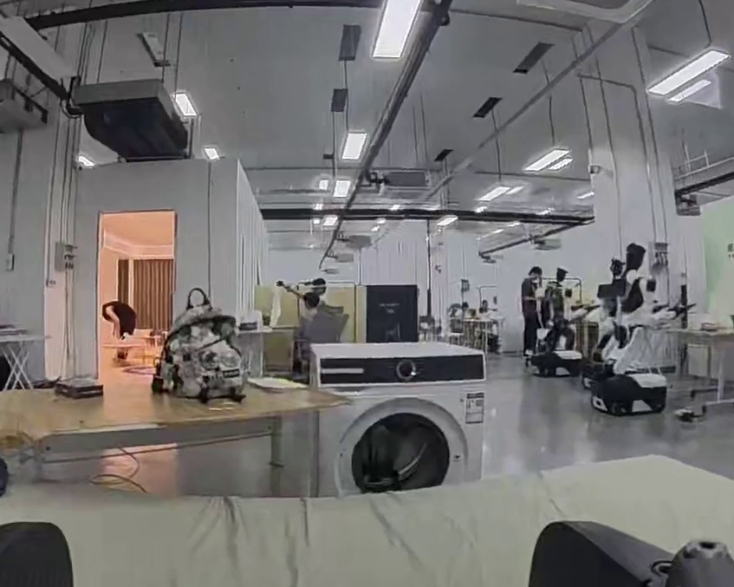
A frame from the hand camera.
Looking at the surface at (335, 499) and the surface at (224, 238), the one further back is the surface at (224, 238).
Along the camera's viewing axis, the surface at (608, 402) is 13 ft out.
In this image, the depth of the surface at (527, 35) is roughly 20 ft.
